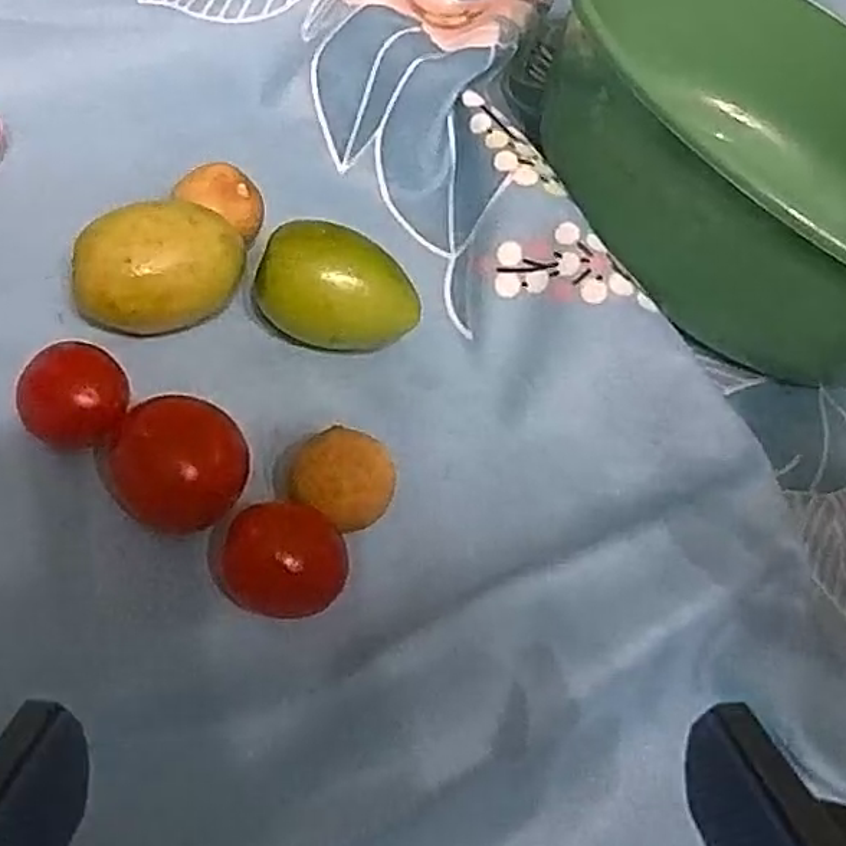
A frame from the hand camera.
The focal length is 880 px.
Along the image's vertical axis, the yellow-green fruit at <150, 264> is displaced from the red tomato at <174, 465> in this direction: up.
To bring the yellow-green fruit at <150, 264> to the horizontal middle of the image, push it to the right.
